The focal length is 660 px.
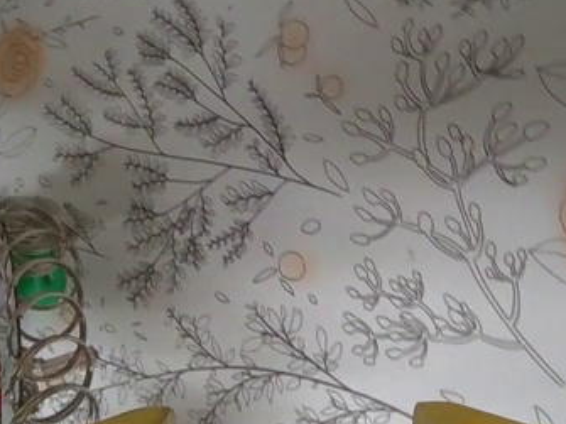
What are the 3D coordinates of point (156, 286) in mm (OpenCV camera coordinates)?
(-43, 25, 227)

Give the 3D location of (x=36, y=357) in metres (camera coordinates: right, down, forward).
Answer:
(-0.095, 0.056, 0.256)

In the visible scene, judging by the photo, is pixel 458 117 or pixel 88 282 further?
pixel 88 282

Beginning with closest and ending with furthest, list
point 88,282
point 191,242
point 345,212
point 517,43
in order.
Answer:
point 517,43, point 345,212, point 191,242, point 88,282

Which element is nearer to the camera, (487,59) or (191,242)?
(487,59)

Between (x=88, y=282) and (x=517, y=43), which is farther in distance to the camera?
(x=88, y=282)

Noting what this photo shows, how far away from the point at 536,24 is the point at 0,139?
200mm

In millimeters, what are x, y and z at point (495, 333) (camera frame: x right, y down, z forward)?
(56, 32, 175)

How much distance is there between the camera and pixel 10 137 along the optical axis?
0.256 metres

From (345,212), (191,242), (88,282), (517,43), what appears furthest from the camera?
(88,282)

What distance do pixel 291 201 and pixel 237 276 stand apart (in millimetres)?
31

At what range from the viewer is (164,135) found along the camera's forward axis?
221 mm

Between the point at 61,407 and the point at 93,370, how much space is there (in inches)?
0.92

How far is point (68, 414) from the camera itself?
0.814ft

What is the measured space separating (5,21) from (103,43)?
0.052 m

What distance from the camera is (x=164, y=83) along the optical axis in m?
0.220

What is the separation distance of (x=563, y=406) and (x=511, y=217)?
0.050m

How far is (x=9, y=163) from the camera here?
0.843 feet

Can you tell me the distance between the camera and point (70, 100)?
240mm

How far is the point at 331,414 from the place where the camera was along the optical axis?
0.199 m

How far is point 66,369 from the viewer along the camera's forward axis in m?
0.248

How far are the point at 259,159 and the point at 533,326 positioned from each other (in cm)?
9.2

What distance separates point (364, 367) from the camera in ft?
0.634
